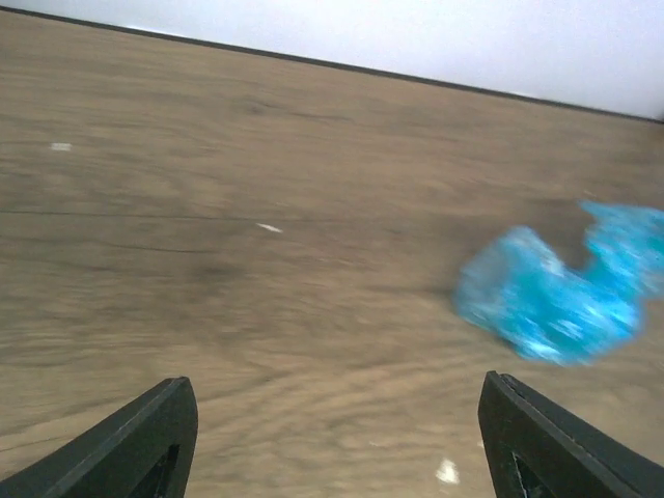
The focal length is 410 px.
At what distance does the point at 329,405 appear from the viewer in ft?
0.960

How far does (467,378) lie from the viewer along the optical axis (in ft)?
1.104

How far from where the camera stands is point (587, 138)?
0.594 m

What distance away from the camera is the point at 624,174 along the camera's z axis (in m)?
0.573

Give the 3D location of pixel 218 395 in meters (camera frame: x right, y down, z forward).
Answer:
(-0.080, 0.097, 0.274)

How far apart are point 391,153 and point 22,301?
355mm

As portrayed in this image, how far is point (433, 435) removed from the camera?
0.996 ft

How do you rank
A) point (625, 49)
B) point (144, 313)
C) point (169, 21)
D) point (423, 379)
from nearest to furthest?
point (144, 313)
point (423, 379)
point (169, 21)
point (625, 49)

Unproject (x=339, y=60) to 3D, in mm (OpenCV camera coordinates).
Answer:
(5, -250, 527)

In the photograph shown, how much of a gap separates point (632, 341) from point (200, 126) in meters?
0.485

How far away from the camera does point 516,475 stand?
0.261ft

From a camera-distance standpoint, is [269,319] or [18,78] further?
[18,78]

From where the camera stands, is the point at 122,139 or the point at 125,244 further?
the point at 122,139

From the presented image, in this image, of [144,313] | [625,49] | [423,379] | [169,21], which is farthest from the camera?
[625,49]

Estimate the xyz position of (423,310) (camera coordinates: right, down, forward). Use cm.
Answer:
(7.7, 5.1, 35.7)

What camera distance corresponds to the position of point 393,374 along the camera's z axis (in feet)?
1.046

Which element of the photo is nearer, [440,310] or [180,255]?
[180,255]

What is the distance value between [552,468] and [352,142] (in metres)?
0.405

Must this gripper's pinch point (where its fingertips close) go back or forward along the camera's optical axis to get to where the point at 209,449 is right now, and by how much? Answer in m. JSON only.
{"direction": "forward", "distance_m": 0.161}

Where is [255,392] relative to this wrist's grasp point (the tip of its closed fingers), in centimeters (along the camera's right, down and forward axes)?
(-5.7, 6.3, 18.7)

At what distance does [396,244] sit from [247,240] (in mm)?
139

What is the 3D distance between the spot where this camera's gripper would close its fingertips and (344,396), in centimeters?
21.6

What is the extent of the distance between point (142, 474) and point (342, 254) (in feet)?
0.971

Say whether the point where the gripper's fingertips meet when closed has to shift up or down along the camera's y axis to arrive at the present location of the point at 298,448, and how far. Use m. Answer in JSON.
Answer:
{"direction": "down", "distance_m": 0.097}

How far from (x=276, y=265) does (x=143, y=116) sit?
191mm

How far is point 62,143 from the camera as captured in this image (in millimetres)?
334

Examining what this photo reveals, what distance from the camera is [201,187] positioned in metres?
0.353
